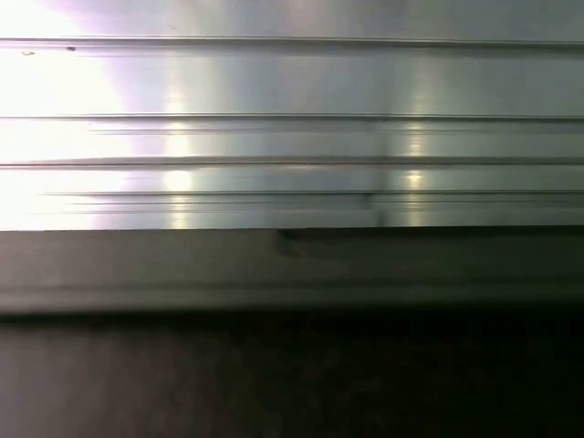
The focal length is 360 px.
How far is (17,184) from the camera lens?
20.3 centimetres

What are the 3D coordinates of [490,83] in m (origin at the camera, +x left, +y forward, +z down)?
(-0.105, 0.187, -0.074)

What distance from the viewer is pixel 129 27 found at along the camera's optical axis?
0.178 metres

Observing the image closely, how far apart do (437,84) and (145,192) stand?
16.9 centimetres

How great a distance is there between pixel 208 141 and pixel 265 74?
0.150 feet

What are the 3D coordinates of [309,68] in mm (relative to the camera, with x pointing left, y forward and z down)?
(-10, 183, -80)

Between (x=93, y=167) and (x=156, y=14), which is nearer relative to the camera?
(x=156, y=14)

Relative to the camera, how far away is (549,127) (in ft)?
0.655

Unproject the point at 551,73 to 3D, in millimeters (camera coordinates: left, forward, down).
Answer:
(-137, 187, -80)

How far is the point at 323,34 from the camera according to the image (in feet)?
0.593

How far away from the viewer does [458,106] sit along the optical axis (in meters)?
0.189

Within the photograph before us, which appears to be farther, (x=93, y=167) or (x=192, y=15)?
(x=93, y=167)

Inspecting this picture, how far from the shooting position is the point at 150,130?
186 mm

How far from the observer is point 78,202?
0.207 m

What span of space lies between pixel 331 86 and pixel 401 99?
3.7 cm

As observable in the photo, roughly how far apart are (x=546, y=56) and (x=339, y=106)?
0.110 m

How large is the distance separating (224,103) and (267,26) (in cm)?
4.4

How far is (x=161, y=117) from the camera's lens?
0.185 m

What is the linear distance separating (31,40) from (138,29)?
54 mm

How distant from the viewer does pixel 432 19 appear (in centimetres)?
18.1
